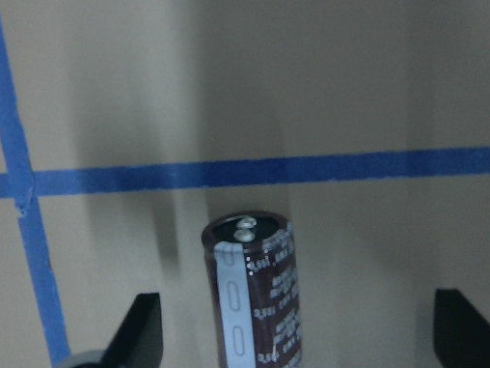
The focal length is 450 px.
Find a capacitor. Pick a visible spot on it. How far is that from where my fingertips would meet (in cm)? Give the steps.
Where the fingertips would meet: at (293, 301), depth ≈ 16.0 cm
Capacitor: at (249, 245), depth ≈ 13.6 cm
Ahead = object depth - fingertip depth = 13.6 - 16.0 = -2.4 cm
Right of the fingertips ≈ -1.5 cm
Down from the fingertips ≈ -2.6 cm
Distance = sqrt(ahead^2 + right^2 + down^2) = sqrt((-2.4)^2 + (-1.5)^2 + (-2.6)^2) = 3.8 cm
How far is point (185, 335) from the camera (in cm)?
17.9
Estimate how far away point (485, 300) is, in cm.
16.5
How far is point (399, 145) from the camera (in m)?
0.154
